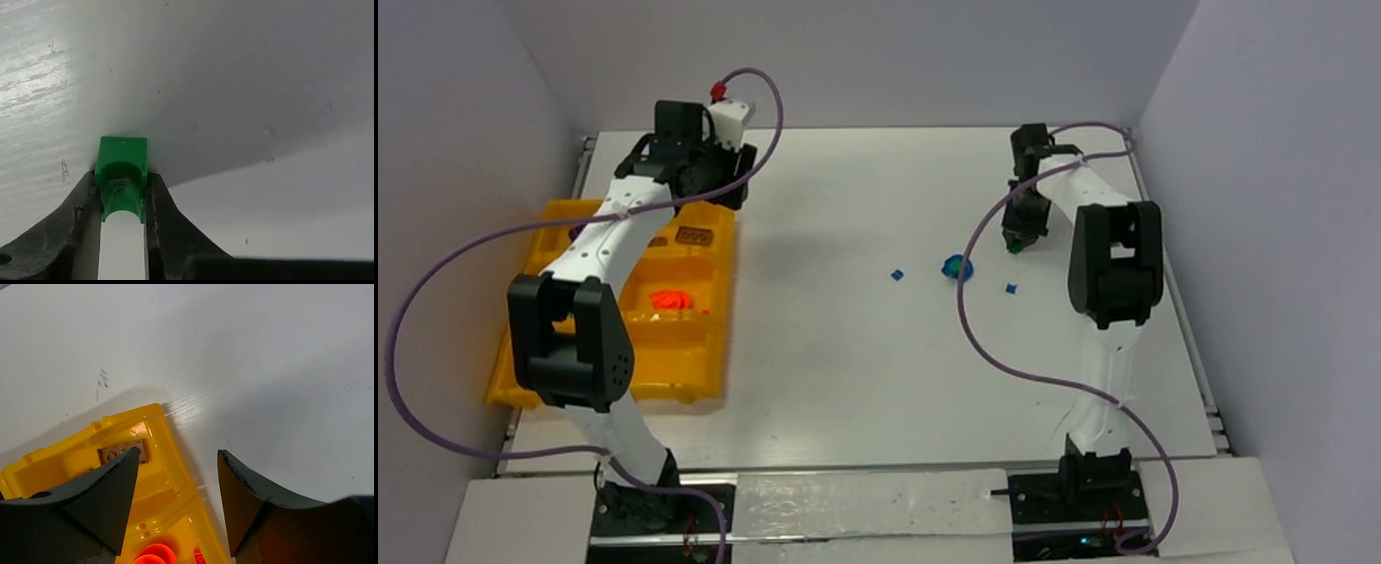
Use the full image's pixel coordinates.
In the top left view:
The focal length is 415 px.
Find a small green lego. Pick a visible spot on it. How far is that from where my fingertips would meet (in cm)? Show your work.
Where the fingertips would meet: pixel (123, 182), depth ≈ 14.9 cm
Small green lego: pixel (122, 163), depth ≈ 13.2 cm
Forward = object depth − fingertip depth = 13.2 − 14.9 = -1.7 cm
Right of the fingertips ≈ 0.0 cm
Down from the fingertips ≈ -0.8 cm
Distance = √(forward² + right² + down²) = √((-1.7)² + 0.0² + (-0.8)²) = 1.9 cm
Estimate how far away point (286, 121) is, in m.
0.134
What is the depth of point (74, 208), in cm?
10.7
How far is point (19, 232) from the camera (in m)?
0.166
